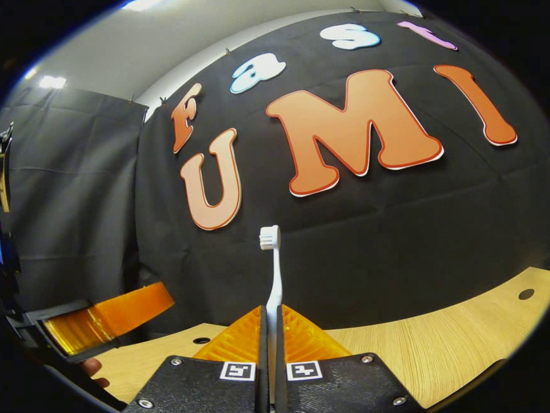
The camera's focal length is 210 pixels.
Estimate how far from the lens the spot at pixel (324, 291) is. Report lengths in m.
0.431 metres.

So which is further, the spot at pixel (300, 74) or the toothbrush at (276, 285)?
The spot at pixel (300, 74).

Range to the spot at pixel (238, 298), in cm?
54.8 centimetres.

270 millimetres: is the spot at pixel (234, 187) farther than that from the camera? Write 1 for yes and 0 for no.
1

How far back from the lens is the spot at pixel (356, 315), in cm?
38.9 centimetres.

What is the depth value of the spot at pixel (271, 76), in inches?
21.3 inches.

